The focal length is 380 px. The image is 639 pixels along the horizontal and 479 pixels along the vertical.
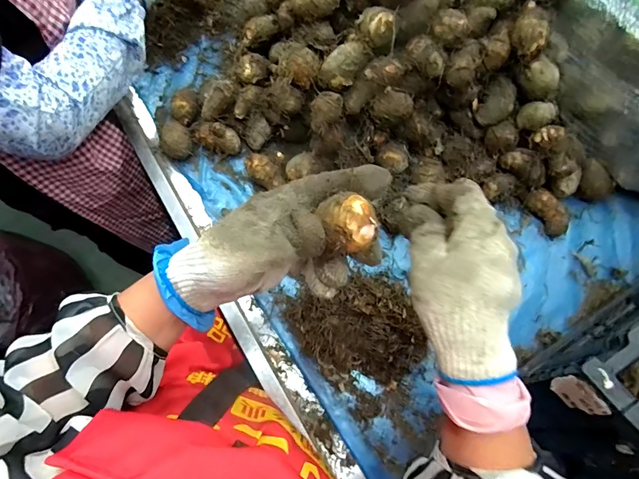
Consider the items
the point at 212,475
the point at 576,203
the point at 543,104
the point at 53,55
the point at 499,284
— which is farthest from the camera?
the point at 576,203

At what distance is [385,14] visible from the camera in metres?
0.432

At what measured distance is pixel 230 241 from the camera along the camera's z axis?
269mm

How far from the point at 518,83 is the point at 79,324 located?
53.8cm

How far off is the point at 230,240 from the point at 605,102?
46.7cm

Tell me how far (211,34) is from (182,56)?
2.51 inches

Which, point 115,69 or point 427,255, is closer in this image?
point 427,255

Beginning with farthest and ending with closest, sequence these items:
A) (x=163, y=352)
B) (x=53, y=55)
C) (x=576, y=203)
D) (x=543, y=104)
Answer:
(x=576, y=203)
(x=543, y=104)
(x=53, y=55)
(x=163, y=352)

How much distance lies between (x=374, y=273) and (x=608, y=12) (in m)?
0.379

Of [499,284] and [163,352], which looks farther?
[163,352]

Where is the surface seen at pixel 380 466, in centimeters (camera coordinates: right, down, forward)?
(6.7, 25.8, 44.1)

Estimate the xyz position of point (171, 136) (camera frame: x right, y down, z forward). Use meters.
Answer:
(-0.209, -0.145, 0.527)

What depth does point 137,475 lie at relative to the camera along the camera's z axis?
0.196 metres

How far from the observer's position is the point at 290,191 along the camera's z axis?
0.283 metres

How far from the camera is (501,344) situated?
277mm

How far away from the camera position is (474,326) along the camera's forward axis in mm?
269

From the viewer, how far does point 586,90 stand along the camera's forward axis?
478 mm

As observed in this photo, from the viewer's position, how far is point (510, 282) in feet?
0.913

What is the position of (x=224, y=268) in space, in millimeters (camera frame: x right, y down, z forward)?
(-68, 21, 270)

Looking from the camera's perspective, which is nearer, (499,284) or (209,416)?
(499,284)

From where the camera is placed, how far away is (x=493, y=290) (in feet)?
0.891

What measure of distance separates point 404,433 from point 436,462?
0.524ft
